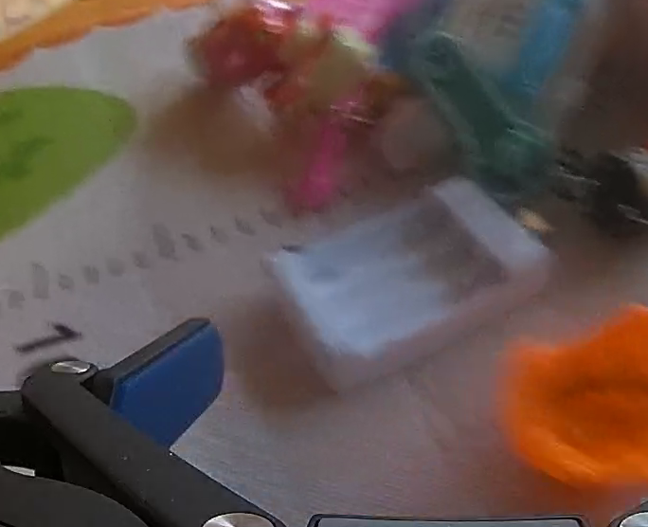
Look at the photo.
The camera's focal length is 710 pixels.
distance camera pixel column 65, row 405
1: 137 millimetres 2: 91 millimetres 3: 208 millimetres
2
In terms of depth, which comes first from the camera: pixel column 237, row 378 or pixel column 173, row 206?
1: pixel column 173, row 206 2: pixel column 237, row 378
2
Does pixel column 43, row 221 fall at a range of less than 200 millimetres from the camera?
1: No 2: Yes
1
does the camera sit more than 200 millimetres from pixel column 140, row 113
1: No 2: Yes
2
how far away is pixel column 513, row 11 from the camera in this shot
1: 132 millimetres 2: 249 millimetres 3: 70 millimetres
2
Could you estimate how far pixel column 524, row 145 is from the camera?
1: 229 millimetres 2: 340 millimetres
1
